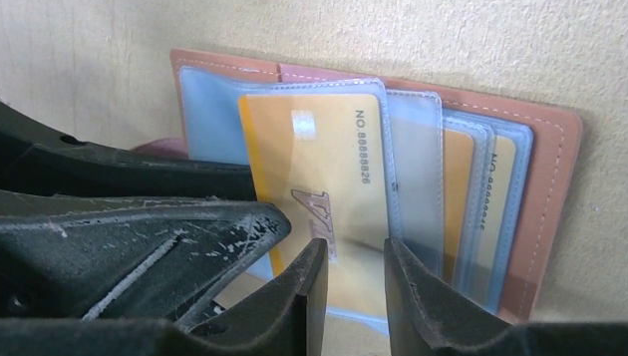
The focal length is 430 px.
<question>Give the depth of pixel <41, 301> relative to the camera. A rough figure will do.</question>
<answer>About 14 cm from the camera.</answer>
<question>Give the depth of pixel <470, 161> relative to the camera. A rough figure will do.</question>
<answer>About 12 cm from the camera.</answer>
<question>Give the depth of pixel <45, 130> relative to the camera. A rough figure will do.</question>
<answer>About 17 cm from the camera.</answer>
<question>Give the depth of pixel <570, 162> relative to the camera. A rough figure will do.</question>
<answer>About 11 cm from the camera.</answer>
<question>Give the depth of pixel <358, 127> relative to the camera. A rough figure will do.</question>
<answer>About 14 cm from the camera.</answer>
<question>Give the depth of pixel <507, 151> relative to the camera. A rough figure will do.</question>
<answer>About 11 cm from the camera.</answer>
